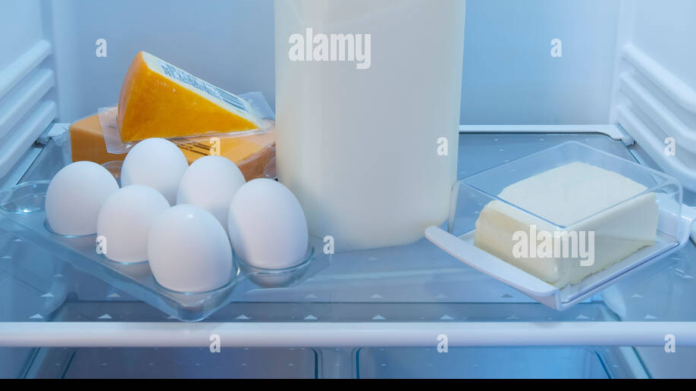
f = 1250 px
Operator: Pixel column 474, row 92 or the egg at column 268, row 226, which one's closer?
Robot: the egg at column 268, row 226
Operator: what depth is the cheese wedge at column 192, row 148 at
Give it in meters.
Robot: ~0.799 metres
Operator: what is distance of the butter to the camera
Give it in meters.
Robot: ~0.677 metres
Operator: What's the z-distance of the milk jug at column 369, row 34 from the camera in meters?
Robot: ~0.705 metres
Operator: what is distance of the egg tray at column 132, row 278 to the camera
Give it in meters.
Robot: ~0.670 metres
